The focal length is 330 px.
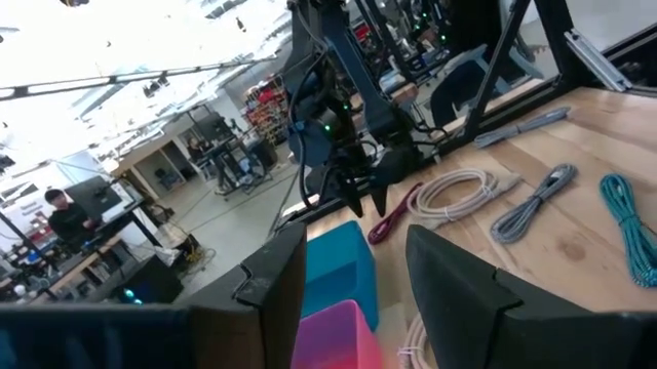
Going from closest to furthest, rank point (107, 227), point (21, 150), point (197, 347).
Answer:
point (197, 347)
point (107, 227)
point (21, 150)

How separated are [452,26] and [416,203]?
201.0cm

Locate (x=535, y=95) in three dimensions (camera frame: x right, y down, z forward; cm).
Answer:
(44.8, -20.1, 72.2)

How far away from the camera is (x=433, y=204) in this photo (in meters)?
0.59

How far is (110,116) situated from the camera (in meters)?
4.81

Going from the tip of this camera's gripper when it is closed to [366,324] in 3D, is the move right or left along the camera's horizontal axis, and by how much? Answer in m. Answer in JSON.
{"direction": "right", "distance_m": 0.029}

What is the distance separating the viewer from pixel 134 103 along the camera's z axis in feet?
16.05

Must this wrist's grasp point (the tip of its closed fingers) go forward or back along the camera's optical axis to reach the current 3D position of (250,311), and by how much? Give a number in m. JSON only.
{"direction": "back", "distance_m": 0.053}

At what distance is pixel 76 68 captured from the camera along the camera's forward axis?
4.25 meters

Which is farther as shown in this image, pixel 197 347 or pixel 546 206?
pixel 546 206

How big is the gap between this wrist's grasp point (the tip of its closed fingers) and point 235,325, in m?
0.07

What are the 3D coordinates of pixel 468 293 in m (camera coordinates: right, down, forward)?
(0.028, 0.022, 0.068)

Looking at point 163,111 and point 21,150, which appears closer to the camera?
point 21,150

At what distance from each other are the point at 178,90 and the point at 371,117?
5.10 metres

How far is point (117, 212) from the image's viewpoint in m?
3.84

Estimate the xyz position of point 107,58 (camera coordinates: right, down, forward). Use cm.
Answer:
(-300.9, -173.3, 442.4)

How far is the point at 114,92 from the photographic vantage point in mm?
4765

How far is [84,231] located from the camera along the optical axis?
3580 mm

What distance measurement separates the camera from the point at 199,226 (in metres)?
5.16

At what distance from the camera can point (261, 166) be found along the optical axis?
5.27 metres

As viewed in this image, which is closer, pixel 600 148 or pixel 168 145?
pixel 600 148

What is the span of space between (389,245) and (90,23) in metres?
5.15

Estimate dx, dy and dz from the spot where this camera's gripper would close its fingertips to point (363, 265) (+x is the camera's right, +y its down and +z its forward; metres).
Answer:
(0.035, 0.090, 0.352)

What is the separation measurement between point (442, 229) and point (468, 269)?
468 millimetres

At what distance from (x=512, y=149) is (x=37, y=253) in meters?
4.24

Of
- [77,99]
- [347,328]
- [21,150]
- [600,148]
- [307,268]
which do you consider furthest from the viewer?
[77,99]

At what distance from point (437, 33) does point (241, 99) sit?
11.772 feet
